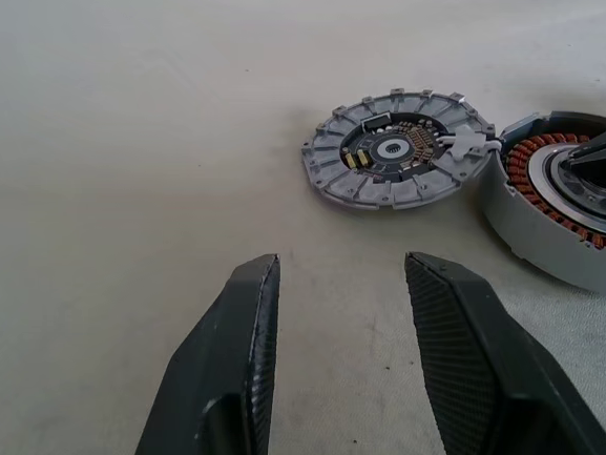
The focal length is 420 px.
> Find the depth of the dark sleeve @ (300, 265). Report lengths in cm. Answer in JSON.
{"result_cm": null}
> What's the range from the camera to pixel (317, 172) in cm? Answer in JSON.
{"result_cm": 19.5}
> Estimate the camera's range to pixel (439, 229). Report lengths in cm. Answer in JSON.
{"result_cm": 18.2}
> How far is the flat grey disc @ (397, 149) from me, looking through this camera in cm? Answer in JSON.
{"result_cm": 19.8}
